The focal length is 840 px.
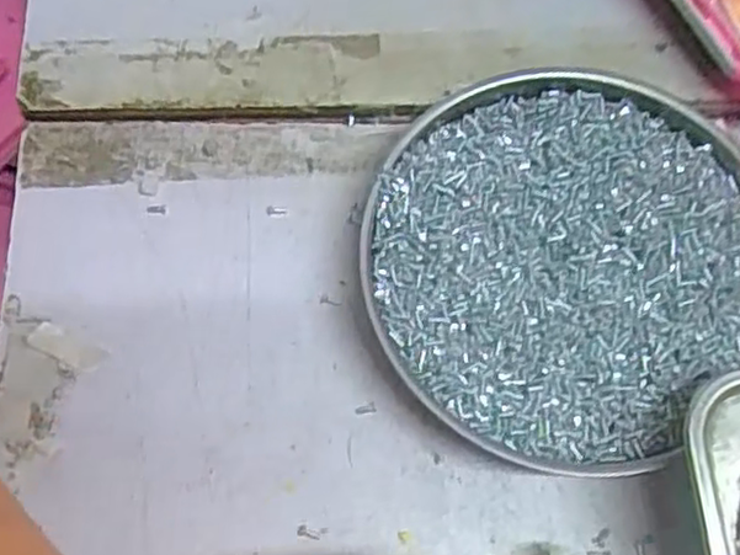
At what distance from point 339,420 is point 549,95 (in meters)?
0.135

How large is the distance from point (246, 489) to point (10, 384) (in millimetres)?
87

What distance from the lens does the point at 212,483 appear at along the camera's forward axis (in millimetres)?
267

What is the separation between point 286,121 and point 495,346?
0.380 feet

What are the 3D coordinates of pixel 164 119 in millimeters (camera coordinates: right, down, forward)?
(-76, -59, 312)

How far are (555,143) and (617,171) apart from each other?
2.3cm

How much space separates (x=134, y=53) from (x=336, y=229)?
0.103 m

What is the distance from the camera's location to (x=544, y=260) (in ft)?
0.922

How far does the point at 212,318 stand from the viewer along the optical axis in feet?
0.947

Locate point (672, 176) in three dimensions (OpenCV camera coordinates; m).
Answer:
(0.101, -0.034, 0.287)

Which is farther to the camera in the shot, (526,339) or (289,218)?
(289,218)

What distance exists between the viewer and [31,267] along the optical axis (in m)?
0.288

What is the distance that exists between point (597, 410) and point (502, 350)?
34 millimetres

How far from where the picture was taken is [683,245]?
279 mm

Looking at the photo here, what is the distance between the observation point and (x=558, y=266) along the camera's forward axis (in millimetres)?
280

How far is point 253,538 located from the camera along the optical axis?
26.3 centimetres

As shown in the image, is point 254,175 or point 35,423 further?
point 254,175

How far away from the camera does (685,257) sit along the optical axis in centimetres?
27.8

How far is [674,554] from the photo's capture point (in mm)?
265

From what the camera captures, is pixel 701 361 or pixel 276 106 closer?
pixel 701 361

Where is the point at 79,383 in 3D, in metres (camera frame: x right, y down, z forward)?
(-0.097, 0.035, 0.277)
